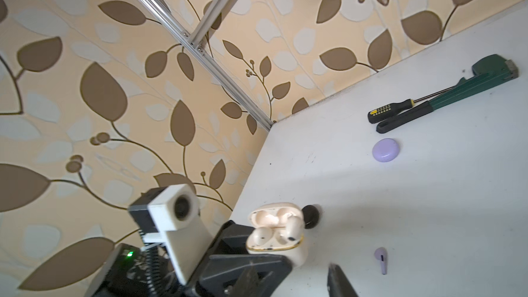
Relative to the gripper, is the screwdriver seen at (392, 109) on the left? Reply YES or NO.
NO
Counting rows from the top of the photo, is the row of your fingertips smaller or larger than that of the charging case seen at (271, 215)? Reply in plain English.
The row number is larger for the fingertips.
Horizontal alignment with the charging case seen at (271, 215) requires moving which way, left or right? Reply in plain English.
With the gripper as reference, the charging case seen at (271, 215) sits to the left.
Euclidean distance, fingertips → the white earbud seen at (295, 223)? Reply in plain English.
Straight-line range from the fingertips to the white earbud seen at (295, 223): 7.5 cm.
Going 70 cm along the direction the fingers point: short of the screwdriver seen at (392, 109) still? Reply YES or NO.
NO
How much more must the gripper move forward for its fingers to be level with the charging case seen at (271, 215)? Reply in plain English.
Ignoring sideways offset, the charging case seen at (271, 215) is ahead of the fingertips along the gripper's pointing direction by 8.6 cm.
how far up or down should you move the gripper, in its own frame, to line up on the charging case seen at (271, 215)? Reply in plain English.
The TCP, moving up or down in the gripper's own frame to center on the charging case seen at (271, 215), needs to go 3.9 cm down.
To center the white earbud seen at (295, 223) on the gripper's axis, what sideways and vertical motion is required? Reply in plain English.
To line the gripper up with the white earbud seen at (295, 223) in its own frame, it should move 0.5 cm right and 3.1 cm down.
